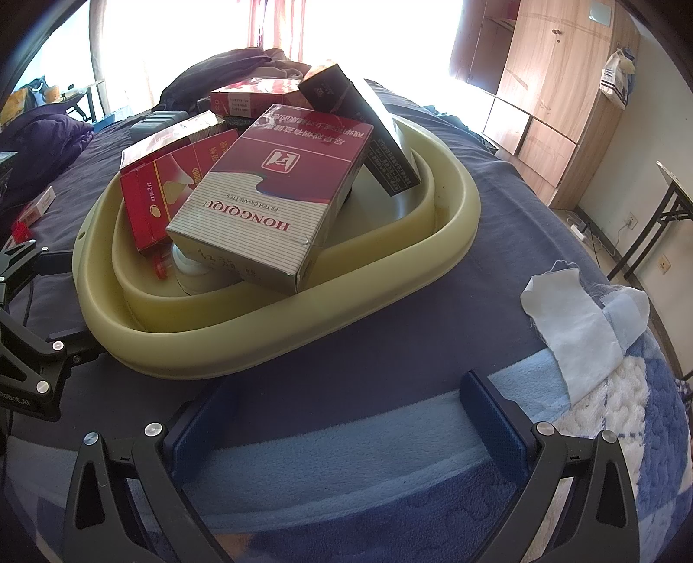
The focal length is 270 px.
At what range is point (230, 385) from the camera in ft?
0.300

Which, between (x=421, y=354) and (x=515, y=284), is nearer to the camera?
(x=421, y=354)

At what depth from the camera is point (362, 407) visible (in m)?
0.098

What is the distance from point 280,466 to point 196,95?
1.712ft

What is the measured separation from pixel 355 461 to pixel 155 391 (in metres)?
0.090

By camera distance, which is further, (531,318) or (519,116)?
(519,116)

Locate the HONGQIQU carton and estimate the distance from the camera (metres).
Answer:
(277, 195), 0.085 metres

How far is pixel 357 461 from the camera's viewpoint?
0.274ft

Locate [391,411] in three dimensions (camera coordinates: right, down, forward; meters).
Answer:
(0.017, 0.044, 0.097)

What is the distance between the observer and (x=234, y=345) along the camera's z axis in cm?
7.1

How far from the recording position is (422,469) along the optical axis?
81 millimetres

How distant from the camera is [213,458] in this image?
7.9 centimetres

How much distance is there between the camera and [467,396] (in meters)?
0.095

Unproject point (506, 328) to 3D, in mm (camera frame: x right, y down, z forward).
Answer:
(82, 16, 123)

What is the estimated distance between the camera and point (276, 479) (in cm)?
7.7

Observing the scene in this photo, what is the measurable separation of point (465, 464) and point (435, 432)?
0.018 metres

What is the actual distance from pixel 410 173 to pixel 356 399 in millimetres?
113

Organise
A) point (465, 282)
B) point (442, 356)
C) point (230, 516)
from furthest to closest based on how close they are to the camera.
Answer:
point (465, 282), point (442, 356), point (230, 516)
